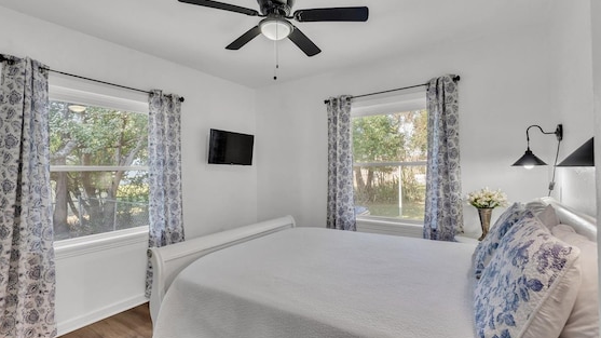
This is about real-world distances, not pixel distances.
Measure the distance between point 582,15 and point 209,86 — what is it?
343 cm

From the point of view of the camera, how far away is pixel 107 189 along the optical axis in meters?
2.84

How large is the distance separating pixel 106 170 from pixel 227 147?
134cm

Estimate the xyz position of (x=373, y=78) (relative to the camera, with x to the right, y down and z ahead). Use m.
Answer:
(0.85, -1.06, 3.28)

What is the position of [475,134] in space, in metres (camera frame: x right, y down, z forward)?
(1.68, -0.33, 2.71)

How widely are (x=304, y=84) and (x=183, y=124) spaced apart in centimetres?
163

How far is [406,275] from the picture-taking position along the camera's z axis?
1.57 metres

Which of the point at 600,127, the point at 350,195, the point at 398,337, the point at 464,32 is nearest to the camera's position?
the point at 600,127

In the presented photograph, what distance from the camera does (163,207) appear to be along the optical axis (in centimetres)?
298

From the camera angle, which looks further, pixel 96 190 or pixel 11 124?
pixel 96 190

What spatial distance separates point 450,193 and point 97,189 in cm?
343

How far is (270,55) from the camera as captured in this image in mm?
3060

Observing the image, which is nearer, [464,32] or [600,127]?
[600,127]

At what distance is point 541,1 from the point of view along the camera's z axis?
83.4 inches

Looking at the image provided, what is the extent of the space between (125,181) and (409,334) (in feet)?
9.80

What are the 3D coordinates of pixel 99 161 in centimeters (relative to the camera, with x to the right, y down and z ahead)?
(-199, -8, 278)

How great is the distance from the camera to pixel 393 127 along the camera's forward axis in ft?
10.8

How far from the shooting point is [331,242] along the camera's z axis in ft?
7.44

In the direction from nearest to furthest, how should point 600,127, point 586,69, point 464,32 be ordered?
point 600,127 < point 586,69 < point 464,32

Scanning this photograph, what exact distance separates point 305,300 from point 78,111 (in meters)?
2.74

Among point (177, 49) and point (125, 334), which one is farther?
point (177, 49)

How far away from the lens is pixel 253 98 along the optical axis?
14.0 feet

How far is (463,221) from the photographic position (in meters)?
2.74
